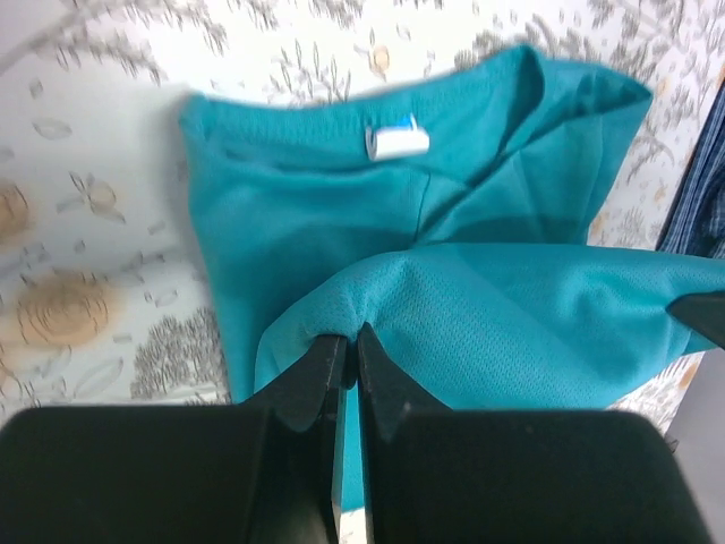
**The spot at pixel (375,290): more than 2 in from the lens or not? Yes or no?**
yes

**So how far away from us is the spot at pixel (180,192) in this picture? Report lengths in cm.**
15.7

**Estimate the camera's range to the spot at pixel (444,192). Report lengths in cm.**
21.2

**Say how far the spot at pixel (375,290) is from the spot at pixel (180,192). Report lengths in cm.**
7.8

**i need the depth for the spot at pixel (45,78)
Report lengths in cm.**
12.6

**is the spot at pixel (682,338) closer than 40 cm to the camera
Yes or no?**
yes

